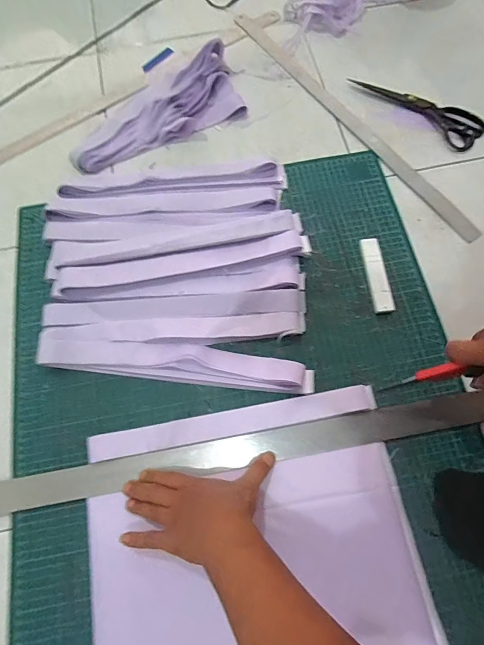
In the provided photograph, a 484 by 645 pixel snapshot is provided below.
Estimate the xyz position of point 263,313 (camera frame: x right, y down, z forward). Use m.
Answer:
(0.030, -0.013, 0.507)

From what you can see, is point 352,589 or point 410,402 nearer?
point 352,589

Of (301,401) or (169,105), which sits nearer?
(301,401)

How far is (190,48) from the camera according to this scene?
68.5 centimetres

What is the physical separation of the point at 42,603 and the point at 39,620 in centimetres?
1.6

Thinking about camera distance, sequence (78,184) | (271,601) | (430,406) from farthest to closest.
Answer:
(78,184) > (430,406) > (271,601)

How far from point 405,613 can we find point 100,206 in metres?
0.67

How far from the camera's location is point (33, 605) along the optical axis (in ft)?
1.36

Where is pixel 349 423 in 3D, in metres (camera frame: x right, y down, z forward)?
(0.140, 0.132, 0.467)

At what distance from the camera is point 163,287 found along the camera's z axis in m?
0.52

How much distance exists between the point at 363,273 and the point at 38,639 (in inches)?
24.07

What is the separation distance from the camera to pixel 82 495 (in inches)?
17.60

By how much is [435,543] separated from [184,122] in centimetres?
71.4

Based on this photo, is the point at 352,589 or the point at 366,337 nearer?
the point at 352,589

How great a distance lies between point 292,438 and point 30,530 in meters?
0.34

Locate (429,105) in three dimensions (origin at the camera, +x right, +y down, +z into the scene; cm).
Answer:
(32.6, -37.8, 62.6)

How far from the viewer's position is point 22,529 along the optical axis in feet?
1.44

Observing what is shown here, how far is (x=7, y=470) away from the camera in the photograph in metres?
0.46

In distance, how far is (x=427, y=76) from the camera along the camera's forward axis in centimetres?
67.0

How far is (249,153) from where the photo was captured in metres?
0.61

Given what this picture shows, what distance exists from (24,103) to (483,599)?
1.00 metres

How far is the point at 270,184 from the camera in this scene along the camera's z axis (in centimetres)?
57.9

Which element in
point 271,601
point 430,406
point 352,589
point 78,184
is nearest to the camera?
point 271,601
